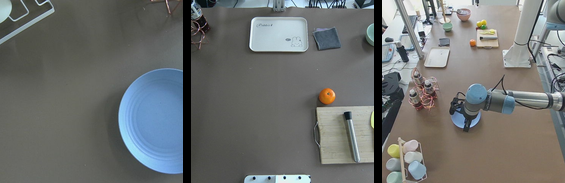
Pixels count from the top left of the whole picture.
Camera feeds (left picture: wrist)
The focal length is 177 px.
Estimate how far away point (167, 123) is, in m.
0.406
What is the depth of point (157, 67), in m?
0.431
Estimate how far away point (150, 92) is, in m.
0.415
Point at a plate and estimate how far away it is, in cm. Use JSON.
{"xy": [169, 120], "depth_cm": 40.7}
